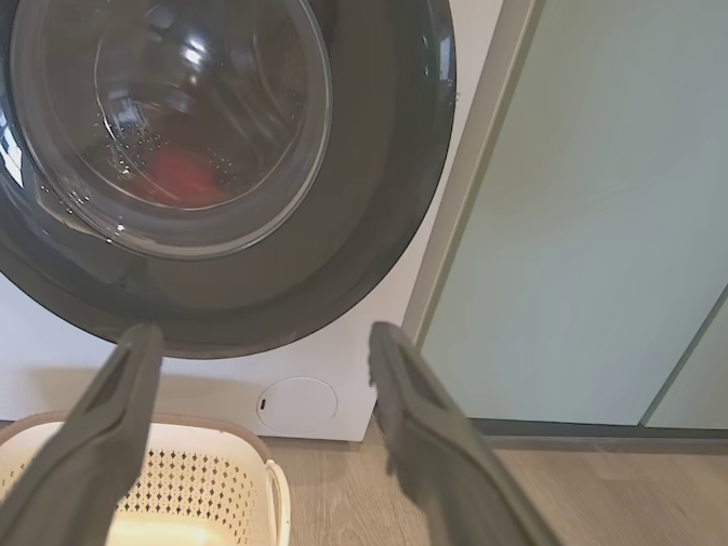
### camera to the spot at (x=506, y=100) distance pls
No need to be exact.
23 inches

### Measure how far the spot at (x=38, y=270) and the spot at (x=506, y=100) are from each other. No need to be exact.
21 inches

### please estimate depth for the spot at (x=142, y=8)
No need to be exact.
19 inches

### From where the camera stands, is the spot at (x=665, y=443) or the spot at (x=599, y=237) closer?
the spot at (x=599, y=237)

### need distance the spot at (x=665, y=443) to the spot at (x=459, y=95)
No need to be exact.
31 inches

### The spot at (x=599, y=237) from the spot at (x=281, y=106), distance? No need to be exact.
17 inches

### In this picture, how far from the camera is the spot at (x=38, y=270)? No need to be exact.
21 inches

